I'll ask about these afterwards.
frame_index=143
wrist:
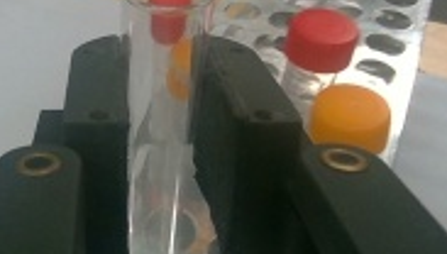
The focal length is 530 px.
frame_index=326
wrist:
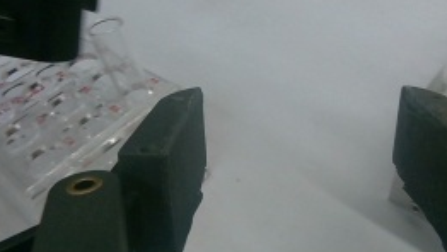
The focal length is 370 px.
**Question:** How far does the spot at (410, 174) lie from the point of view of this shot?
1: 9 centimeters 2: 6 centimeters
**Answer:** 1

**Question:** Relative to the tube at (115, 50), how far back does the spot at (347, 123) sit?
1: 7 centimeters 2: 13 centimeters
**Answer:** 1

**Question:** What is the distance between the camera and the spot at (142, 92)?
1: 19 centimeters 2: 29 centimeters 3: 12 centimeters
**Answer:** 1

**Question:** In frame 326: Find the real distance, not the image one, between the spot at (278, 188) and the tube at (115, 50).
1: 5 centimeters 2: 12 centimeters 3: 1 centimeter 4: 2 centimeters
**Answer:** 2

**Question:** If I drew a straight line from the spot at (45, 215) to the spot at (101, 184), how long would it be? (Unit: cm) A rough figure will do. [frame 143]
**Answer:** 2 centimeters

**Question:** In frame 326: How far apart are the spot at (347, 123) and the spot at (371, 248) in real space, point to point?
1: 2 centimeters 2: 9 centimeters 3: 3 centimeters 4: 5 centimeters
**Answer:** 2

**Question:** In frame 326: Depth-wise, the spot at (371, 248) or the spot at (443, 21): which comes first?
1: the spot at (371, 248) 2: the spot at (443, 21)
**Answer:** 1

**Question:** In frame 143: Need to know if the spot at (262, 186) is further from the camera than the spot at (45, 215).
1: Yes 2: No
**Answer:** 1

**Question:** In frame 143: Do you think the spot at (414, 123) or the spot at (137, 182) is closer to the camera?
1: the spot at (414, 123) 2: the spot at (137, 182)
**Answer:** 2

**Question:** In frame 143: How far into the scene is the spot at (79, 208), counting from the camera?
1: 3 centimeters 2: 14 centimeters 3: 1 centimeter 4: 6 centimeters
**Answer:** 4

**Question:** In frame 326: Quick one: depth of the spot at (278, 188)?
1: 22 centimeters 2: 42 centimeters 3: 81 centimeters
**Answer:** 1

